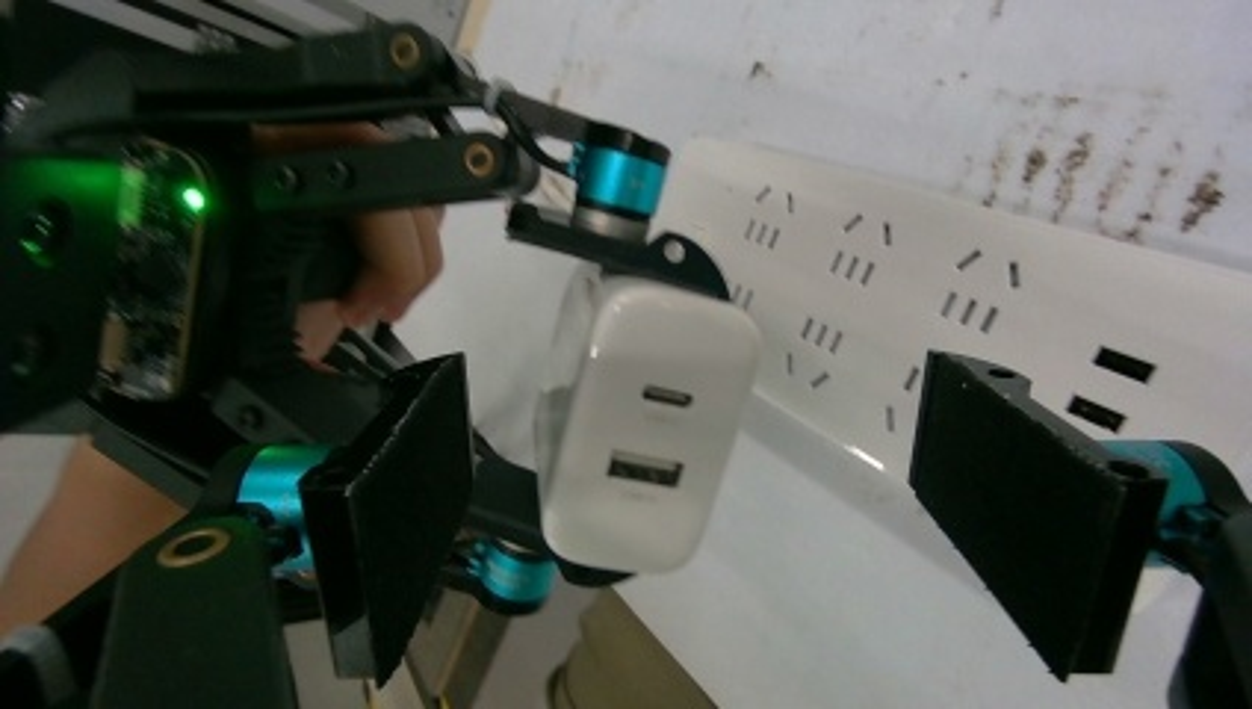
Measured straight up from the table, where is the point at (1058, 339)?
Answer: 2.9 cm.
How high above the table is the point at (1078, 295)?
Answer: 2.9 cm.
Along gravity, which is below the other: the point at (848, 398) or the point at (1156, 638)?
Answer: The point at (1156, 638).
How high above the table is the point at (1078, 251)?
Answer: 2.9 cm.
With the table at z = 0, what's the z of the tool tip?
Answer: 14.6 cm.
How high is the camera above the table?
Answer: 22.9 cm.
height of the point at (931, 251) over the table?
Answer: 2.8 cm.
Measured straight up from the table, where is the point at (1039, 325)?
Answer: 2.9 cm.
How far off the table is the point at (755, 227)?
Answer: 2.9 cm.
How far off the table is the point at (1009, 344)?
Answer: 2.9 cm.
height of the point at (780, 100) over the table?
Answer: 0.0 cm.
